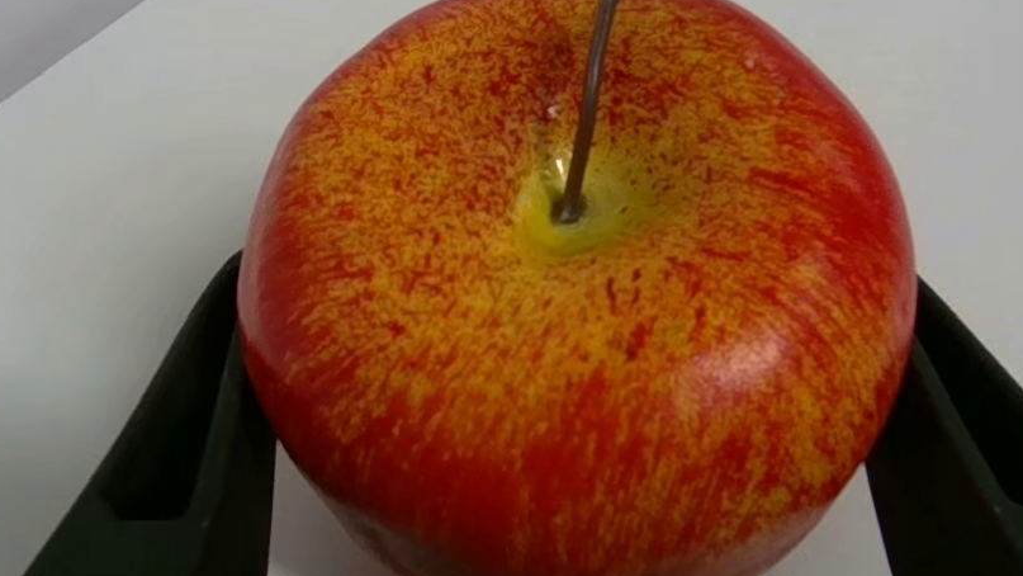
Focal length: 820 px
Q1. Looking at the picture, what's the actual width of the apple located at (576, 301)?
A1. 6.6 cm

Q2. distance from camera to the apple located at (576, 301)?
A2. 7.4 cm

